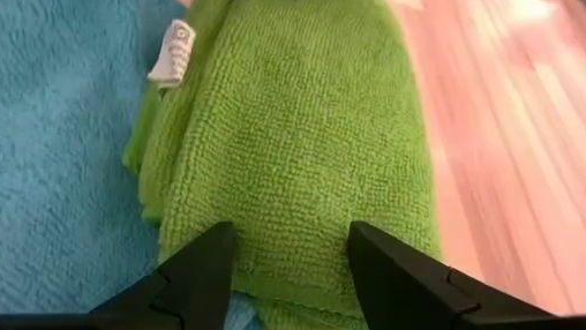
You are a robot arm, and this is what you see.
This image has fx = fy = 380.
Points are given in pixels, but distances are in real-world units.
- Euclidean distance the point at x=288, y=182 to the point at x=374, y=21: 9.5 centimetres.
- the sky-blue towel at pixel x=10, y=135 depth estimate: 9.9 centimetres.
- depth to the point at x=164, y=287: 6.4 centimetres.
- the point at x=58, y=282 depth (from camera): 9.0 centimetres.
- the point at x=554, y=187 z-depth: 23.6 centimetres.
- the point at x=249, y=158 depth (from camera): 11.3 centimetres.
